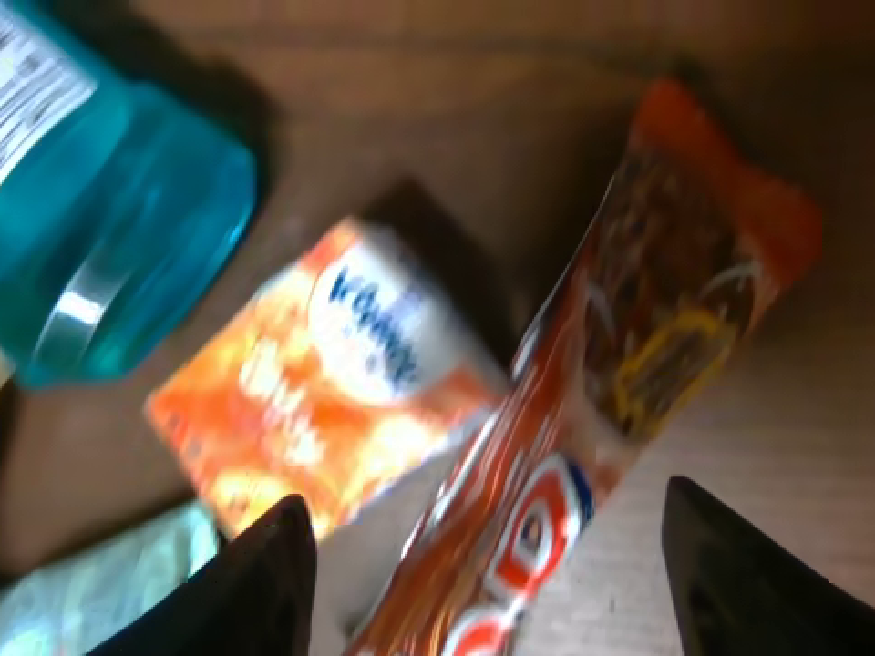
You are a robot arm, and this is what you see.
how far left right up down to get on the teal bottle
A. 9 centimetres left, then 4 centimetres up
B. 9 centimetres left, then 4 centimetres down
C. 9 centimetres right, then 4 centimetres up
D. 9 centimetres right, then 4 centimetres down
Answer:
A
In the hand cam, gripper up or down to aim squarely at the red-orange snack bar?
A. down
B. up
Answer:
B
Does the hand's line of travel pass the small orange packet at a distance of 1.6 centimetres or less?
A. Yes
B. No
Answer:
B
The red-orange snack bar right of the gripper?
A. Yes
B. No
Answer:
A
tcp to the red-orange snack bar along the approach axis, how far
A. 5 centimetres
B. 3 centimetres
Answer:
B
